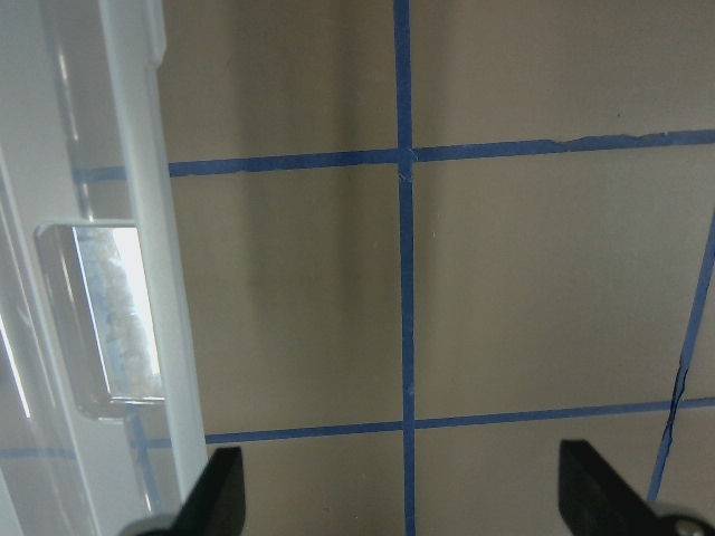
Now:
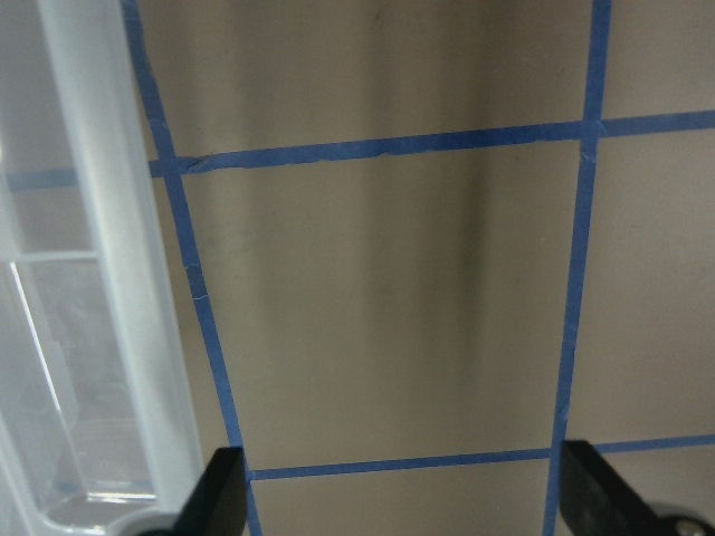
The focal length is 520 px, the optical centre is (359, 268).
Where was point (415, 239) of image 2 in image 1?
[273, 240]
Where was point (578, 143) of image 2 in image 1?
[396, 166]
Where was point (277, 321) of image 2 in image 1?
hidden
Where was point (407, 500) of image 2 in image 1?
[284, 468]
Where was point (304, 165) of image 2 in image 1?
[178, 178]
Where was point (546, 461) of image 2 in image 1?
[401, 433]
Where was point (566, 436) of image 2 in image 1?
[415, 410]
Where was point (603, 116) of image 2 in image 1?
[414, 145]
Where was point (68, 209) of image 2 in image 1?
out of view
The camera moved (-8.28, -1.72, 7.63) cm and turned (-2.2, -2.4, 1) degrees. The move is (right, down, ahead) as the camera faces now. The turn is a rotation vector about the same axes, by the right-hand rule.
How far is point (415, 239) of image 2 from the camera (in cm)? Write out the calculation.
Same point in image 1: (273, 240)
Lens distortion: small
Corrected for the turn = (273, 240) rotated by (2.2, 2.4, -1) degrees = (294, 221)
Parallax in x = 294 − 415 = -121 px
Pixels from centre = 294 − 359 = -65 px
Depth = (focal length × move right − pixels from centre × move ahead) ÷ parallax = (520 × (-8.28) − (-65) × 7.63) ÷ (-121) = (-4305.6 − (-495.95)) ÷ (-121) = -3809.65 ÷ (-121) = 31.5 cm
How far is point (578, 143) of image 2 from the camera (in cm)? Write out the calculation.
Same point in image 1: (396, 166)
Lens distortion: small
Corrected for the turn = (396, 166) rotated by (2.2, 2.4, -1) degrees = (416, 144)
Parallax in x = 416 − 578 = -162 px
Pixels from centre = 416 − 359 = 57 px
Depth = (focal length × move right − pixels from centre × move ahead) ÷ parallax = (520 × (-8.28) − 57 × 7.63) ÷ (-162) = (-4305.6 − 434.91) ÷ (-162) = -4740.51 ÷ (-162) = 29.3 cm
